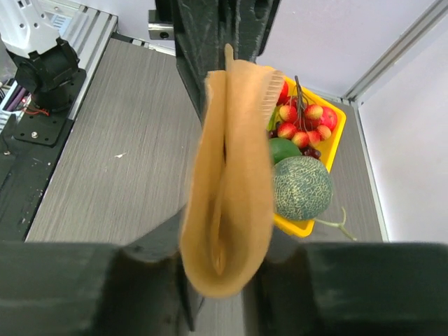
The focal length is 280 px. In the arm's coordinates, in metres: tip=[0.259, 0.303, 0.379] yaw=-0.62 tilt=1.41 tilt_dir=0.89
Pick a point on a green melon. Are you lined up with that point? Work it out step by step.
Green melon: pixel (302, 181)
Going straight down, the gripper lands at: (153, 283)
Offset right in the image ≈ 0.205 m
Offset up in the image ≈ 0.145 m
Image right, in the arm's axes = (cos(yaw), sin(yaw)) = (cos(-0.62), sin(-0.62)) = (0.814, -0.581)
Image up, in the arm's axes = (-sin(yaw), cos(yaw)) = (0.581, 0.814)
Move = offset right × image right + offset up × image up = 0.205 × (0.814, -0.581) + 0.145 × (0.581, 0.814) = (0.251, -0.001) m
Target = tip + move = (0.259, 0.303) + (0.251, -0.001) = (0.510, 0.302) m
Length of the move = √(0.251² + (-0.001)²) = 0.251 m
Lined up (within 0.02 m)? 0.251 ≥ 0.02, so no
